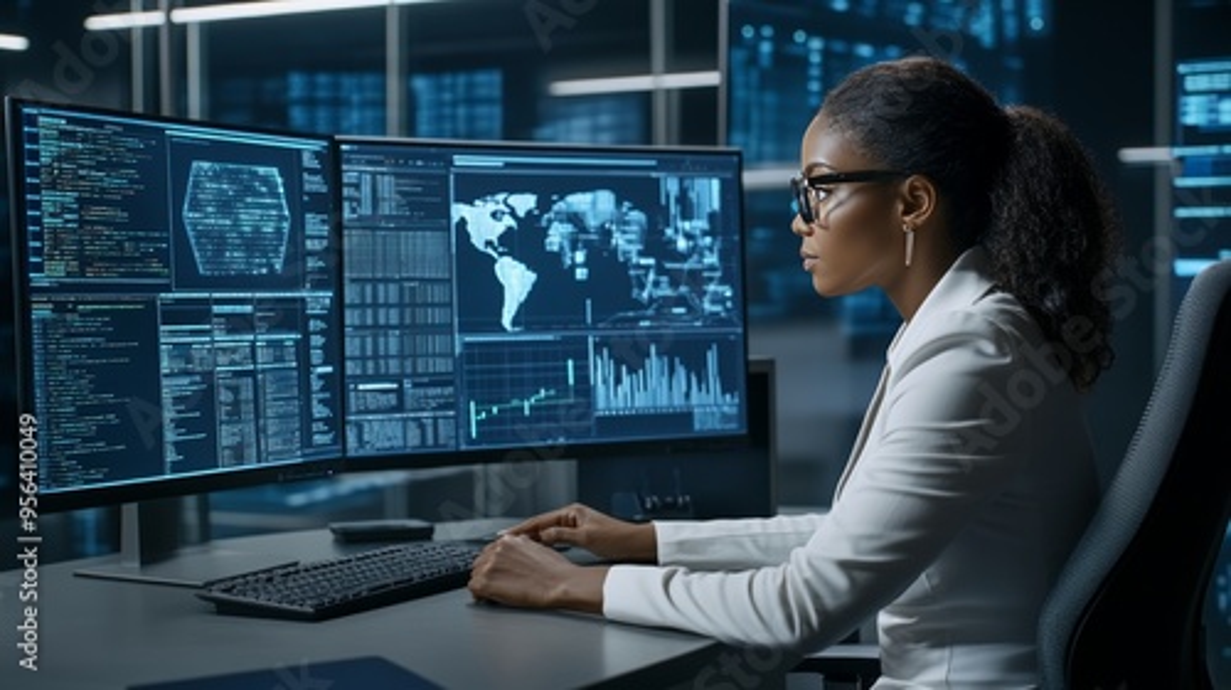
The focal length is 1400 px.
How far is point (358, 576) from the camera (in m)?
1.532
